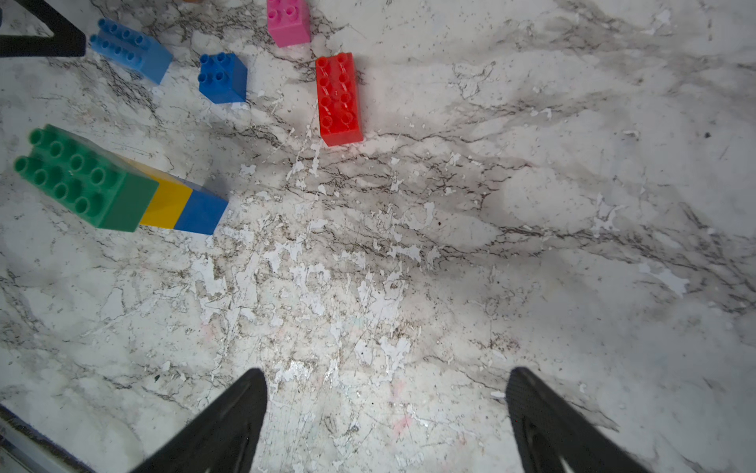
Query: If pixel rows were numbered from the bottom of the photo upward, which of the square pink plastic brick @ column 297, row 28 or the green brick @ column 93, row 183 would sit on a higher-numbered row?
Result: The square pink plastic brick.
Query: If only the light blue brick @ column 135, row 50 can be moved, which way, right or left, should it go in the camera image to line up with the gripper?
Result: Right.
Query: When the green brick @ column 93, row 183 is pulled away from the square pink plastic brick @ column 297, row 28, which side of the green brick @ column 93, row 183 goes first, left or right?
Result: Left.
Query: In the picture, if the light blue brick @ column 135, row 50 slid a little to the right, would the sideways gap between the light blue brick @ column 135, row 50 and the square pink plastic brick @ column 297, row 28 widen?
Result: No.
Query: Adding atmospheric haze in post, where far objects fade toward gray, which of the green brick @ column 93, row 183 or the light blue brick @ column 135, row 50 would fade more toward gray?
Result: The light blue brick.
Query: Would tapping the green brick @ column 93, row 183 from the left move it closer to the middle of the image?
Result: Yes.
